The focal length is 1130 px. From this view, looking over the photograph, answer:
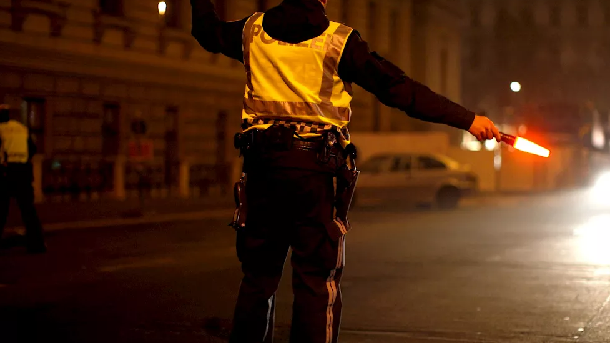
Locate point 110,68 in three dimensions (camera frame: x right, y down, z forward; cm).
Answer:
(-462, -244, 2677)

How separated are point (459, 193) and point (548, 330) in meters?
20.0

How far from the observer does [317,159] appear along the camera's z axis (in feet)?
15.1

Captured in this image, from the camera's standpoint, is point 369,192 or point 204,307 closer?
point 204,307

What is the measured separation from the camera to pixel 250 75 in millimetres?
4785

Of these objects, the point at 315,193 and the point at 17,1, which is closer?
the point at 315,193

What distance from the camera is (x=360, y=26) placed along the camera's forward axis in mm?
41409

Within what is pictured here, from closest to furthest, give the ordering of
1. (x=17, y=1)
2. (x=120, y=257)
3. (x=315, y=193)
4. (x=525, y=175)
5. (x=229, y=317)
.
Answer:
(x=315, y=193)
(x=229, y=317)
(x=120, y=257)
(x=17, y=1)
(x=525, y=175)

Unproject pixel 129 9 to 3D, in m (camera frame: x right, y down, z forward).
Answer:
(-4.27, -3.93, 27.44)

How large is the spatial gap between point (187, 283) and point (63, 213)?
38.9 feet

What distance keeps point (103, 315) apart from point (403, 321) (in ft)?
6.67

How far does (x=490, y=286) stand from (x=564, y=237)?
6895 mm

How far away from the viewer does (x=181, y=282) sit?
32.3ft

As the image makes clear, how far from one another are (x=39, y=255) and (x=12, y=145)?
126 centimetres

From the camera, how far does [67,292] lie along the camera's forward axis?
910 centimetres

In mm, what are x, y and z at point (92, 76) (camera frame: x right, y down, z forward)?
(-4951, -2208, 26263)

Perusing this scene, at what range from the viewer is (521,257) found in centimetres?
1291

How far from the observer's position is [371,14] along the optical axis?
143ft

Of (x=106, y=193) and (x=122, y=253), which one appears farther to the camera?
(x=106, y=193)

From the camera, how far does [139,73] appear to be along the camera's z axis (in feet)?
92.2

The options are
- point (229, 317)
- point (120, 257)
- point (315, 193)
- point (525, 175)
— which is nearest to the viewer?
point (315, 193)

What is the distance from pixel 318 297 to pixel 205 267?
22.0ft

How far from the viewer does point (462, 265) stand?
467 inches
